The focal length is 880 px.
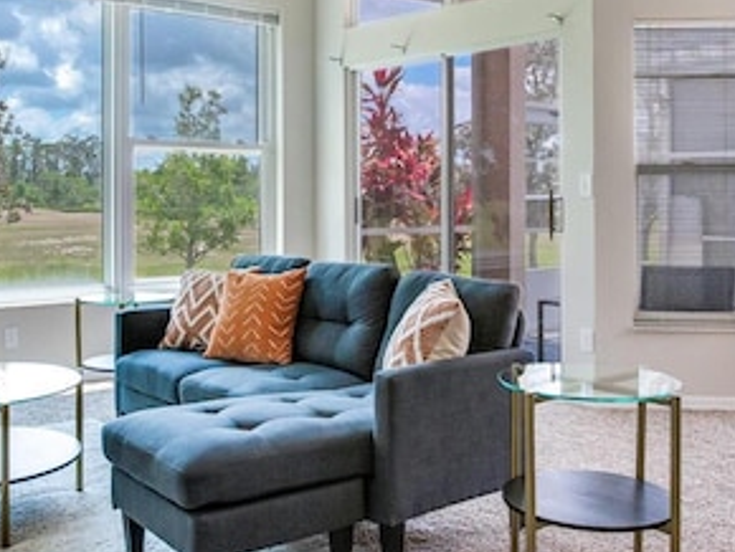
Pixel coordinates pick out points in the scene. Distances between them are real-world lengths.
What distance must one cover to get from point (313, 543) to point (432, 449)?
55 centimetres

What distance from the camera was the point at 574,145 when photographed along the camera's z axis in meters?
4.94

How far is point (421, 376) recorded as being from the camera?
108 inches

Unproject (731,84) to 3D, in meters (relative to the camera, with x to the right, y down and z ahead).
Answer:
(1.98, -1.06, 4.87)

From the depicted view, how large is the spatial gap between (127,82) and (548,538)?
390cm

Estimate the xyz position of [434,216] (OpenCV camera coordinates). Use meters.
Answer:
(0.43, -0.41, 5.84)

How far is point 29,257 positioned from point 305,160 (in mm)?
2111

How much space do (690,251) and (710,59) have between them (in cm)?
106

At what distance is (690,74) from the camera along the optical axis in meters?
4.87

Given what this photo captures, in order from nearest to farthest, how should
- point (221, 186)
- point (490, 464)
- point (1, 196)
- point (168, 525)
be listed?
point (168, 525), point (490, 464), point (1, 196), point (221, 186)

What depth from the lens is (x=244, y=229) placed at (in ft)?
20.6

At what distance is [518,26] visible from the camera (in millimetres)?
5151

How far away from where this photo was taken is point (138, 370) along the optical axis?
382 cm

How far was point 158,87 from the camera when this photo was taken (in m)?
5.72

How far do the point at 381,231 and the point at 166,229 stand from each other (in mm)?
1489

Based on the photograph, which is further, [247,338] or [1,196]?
[1,196]

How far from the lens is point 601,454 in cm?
403

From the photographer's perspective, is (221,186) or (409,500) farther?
(221,186)

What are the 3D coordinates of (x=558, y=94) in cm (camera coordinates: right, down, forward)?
(108, -104, 501)

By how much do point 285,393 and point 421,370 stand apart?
70cm

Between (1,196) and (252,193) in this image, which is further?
(252,193)

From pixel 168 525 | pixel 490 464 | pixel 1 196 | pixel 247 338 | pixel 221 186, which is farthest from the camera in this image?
pixel 221 186

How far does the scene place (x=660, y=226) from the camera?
16.2ft
